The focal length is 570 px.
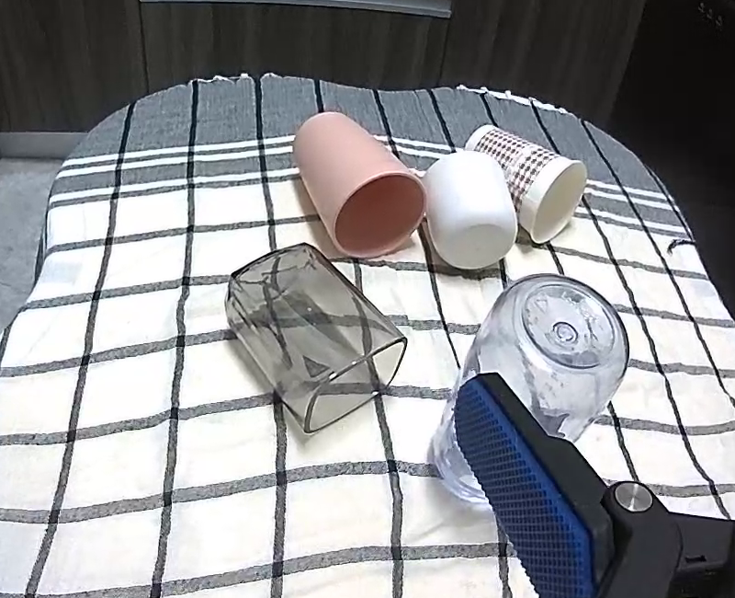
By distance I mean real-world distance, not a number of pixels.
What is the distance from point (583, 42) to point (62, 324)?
3.613 feet

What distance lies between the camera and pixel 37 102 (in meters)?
1.01

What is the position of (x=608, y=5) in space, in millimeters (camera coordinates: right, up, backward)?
(528, 553, -968)

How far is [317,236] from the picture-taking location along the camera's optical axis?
0.42m

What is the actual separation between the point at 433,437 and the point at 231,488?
117 millimetres

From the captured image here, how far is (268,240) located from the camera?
41.0 centimetres

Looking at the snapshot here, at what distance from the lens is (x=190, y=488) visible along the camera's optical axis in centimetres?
27.8

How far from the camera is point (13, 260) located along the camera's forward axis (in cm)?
94.0

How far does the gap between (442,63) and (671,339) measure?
2.676 feet

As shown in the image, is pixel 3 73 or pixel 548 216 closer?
pixel 548 216

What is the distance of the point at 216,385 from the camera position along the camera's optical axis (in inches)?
12.72

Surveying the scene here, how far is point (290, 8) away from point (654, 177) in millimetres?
716

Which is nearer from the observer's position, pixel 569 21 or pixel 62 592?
pixel 62 592

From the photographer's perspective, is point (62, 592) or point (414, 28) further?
point (414, 28)

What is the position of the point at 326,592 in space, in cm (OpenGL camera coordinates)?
(-1.2, -14.7, -25.6)

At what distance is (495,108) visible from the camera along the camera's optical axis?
590 mm

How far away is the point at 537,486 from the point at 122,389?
0.915 ft

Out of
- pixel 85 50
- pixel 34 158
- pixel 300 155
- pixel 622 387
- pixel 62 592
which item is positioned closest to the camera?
pixel 62 592

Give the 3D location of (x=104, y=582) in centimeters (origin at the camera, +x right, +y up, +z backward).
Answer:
(-11.7, -14.4, -23.0)

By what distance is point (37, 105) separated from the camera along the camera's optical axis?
40.03 inches

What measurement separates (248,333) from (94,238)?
0.16 metres

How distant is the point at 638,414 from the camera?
1.172ft

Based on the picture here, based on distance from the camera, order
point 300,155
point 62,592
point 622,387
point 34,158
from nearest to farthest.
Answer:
point 62,592, point 622,387, point 300,155, point 34,158
